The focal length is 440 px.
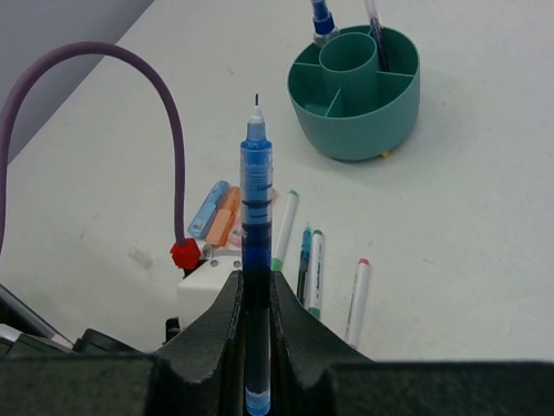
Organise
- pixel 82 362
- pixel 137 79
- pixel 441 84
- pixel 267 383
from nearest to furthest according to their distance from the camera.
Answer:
pixel 82 362 < pixel 267 383 < pixel 441 84 < pixel 137 79

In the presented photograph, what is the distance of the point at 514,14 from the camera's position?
0.600 metres

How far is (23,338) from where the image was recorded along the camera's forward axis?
185 mm

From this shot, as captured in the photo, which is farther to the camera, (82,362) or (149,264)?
(149,264)

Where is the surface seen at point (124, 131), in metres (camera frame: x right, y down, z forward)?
(-0.249, -0.124, 0.704)

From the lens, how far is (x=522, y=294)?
0.415 m

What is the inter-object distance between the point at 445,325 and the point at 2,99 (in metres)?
0.785

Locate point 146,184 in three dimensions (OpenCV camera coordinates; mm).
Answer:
(-189, -34, 628)

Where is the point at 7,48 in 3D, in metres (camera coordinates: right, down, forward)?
(-0.462, -0.273, 0.729)

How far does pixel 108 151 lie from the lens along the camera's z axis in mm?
690

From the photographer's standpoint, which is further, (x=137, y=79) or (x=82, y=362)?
(x=137, y=79)

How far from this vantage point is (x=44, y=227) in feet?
2.105

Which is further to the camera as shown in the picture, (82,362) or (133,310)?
(133,310)

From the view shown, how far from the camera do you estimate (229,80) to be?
0.695 metres

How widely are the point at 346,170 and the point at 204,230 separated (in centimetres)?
19.1

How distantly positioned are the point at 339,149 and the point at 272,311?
0.418 meters

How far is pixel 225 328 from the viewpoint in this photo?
0.094 m

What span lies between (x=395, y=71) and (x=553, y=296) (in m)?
0.296

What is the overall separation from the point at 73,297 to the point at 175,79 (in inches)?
15.42

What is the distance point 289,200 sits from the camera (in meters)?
0.536

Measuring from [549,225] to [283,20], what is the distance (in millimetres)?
517

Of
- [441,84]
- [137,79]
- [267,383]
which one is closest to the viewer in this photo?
[267,383]

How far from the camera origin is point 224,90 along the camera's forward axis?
686mm
